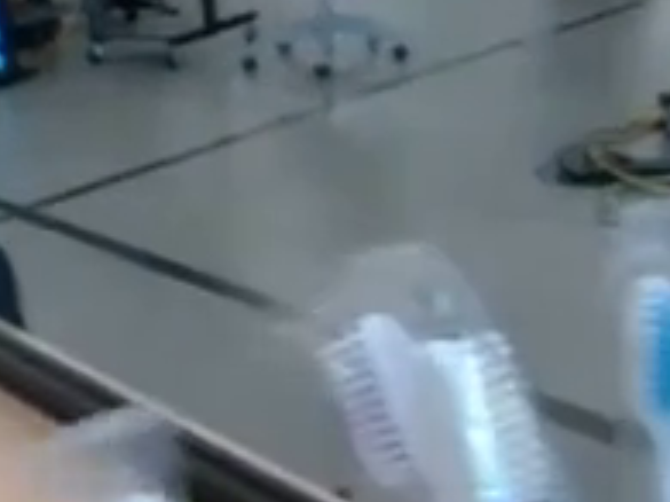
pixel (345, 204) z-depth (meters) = 3.3
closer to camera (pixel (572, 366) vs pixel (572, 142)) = pixel (572, 366)
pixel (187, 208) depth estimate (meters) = 3.3
